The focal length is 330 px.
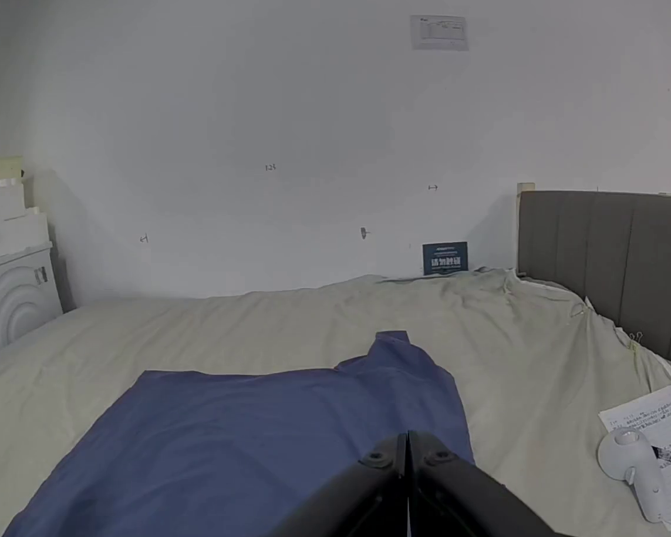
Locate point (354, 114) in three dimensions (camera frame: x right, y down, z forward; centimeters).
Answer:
(4.8, -57.6, 117.4)

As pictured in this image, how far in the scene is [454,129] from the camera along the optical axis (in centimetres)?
113.6

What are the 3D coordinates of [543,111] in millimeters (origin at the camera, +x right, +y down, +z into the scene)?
(794, -658, 1063)

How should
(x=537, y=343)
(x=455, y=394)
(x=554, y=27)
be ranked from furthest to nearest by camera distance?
(x=554, y=27), (x=537, y=343), (x=455, y=394)

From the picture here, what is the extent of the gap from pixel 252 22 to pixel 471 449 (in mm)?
1557

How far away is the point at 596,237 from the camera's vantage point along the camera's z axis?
582 millimetres

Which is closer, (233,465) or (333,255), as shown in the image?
(233,465)

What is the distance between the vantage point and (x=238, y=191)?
4.214ft

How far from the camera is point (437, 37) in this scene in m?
1.06

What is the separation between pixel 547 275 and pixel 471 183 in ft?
1.62

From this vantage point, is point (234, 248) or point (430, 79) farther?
point (234, 248)

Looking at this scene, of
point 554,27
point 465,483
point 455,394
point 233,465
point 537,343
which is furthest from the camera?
point 554,27

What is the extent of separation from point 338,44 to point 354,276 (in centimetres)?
91.3

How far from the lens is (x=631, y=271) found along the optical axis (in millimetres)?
456

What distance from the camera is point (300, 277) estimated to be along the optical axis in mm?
1322

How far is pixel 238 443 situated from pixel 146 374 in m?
0.35

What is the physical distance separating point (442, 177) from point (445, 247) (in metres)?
0.27

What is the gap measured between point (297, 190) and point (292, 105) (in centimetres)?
33.2

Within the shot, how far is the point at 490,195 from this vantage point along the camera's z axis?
1.17 meters

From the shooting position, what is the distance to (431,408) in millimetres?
424

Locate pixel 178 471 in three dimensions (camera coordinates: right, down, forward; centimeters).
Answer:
(-23.3, 26.6, 37.9)

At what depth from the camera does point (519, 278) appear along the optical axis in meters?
0.90

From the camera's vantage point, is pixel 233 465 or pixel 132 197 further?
pixel 132 197
